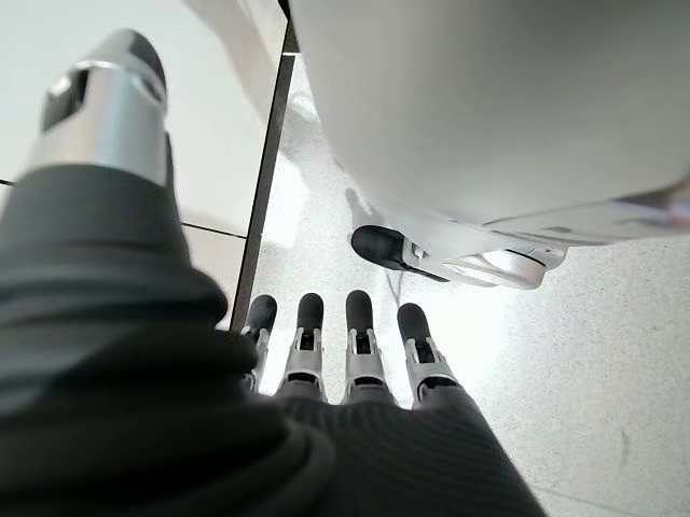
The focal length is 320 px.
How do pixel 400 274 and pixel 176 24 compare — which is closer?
pixel 176 24

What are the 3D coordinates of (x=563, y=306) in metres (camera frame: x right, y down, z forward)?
(0.371, 0.066, 0.475)

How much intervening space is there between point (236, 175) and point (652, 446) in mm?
730

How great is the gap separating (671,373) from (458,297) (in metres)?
0.298

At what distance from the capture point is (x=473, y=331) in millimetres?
509

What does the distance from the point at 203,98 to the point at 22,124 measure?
0.218 m

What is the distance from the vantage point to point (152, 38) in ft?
1.083

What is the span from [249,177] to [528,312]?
497 mm

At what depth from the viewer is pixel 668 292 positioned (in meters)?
0.437

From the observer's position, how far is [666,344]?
43.3cm

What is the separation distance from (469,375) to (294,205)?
420 mm

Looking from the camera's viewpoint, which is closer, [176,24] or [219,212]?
[176,24]

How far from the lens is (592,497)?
44.7 cm

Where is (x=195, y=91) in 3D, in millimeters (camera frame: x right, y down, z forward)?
(-151, -216, 398)

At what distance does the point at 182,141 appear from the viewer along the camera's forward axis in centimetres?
39.5

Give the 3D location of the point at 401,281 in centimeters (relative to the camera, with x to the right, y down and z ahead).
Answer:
(14.9, 3.4, 55.4)

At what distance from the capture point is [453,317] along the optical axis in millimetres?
520

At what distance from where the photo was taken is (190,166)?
413 mm

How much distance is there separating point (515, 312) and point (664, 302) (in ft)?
0.636

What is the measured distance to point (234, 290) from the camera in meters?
0.564
